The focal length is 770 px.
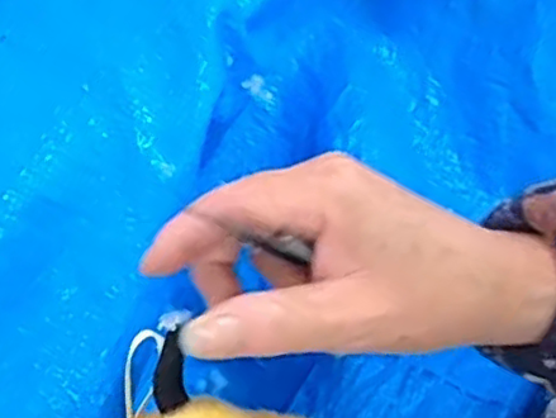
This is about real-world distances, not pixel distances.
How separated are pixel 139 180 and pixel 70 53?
0.082m

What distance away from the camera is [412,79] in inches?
21.68

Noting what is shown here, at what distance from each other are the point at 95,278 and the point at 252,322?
0.138m

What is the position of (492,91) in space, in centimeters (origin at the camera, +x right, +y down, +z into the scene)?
(14.5, -8.1, 53.8)

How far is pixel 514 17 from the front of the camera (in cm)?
53.6

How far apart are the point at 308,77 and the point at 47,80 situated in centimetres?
21.6

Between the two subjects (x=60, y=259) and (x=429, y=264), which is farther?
(x=60, y=259)

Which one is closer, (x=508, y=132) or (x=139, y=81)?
(x=139, y=81)

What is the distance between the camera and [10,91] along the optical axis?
37.4cm

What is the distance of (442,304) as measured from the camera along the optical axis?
0.263 meters

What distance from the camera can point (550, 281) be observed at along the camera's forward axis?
0.279 metres

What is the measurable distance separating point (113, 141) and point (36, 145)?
1.47 inches

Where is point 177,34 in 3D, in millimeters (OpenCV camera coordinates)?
(-52, -90, 387)

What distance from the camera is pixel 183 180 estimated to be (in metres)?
0.370

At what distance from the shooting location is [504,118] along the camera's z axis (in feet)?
1.750

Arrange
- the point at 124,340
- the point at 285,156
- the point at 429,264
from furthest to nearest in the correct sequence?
1. the point at 285,156
2. the point at 124,340
3. the point at 429,264

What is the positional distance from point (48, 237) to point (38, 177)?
29 millimetres

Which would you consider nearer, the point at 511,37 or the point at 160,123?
the point at 160,123

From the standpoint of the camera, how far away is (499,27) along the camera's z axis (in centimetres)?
53.9

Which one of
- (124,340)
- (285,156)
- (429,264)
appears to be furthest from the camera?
(285,156)

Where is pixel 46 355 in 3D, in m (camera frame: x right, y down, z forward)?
(-0.108, 0.068, 0.355)

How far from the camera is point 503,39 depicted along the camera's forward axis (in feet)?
1.766

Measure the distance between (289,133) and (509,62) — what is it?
0.157 meters
